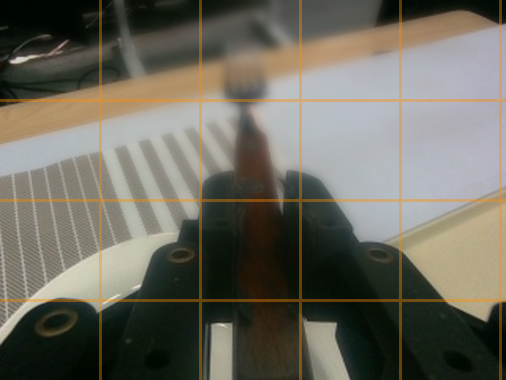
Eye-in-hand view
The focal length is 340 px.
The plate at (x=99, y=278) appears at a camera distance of 0.191 meters.
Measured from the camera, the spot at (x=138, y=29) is 1.670 meters away.
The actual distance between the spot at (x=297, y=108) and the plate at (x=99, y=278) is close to 0.259 meters.
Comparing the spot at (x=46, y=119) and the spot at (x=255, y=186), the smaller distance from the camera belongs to the spot at (x=255, y=186).
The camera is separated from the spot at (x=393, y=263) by 0.072 meters.
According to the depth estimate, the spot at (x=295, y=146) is 0.325 meters from the camera.
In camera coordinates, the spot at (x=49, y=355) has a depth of 0.049 meters.
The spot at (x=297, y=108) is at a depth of 0.364 meters.
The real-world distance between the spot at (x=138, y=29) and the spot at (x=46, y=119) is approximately 1.545 meters.
